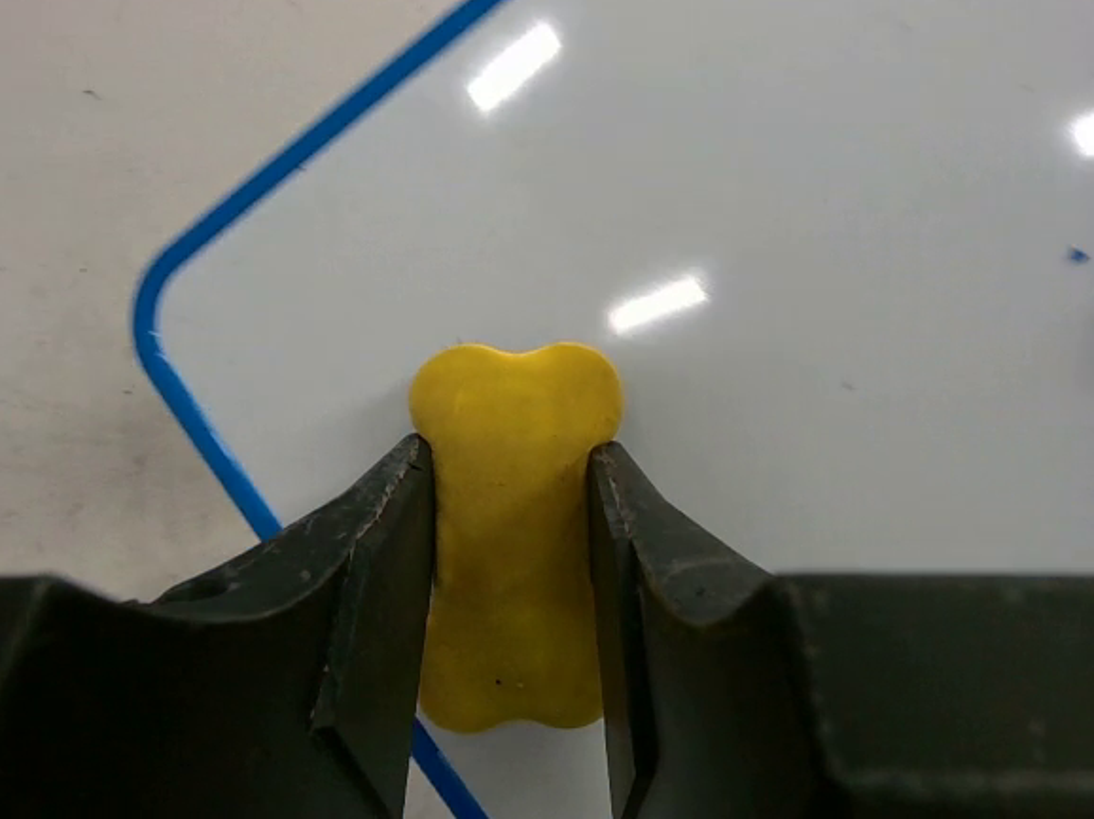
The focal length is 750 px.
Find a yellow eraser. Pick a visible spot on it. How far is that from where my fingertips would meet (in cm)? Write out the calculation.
Where the fingertips would meet: pixel (515, 455), depth ~ 14.9 cm
Yellow eraser: pixel (511, 422), depth ~ 13.7 cm
Ahead = object depth - fingertip depth = 13.7 - 14.9 = -1.2 cm
Right of the fingertips ~ 0.0 cm
Down from the fingertips ~ -0.7 cm
Straight-line distance = sqrt(ahead**2 + right**2 + down**2) = sqrt((-1.2)**2 + 0.0**2 + (-0.7)**2) = 1.4 cm
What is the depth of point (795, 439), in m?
0.154
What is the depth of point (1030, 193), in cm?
14.8
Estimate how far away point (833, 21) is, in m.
0.154
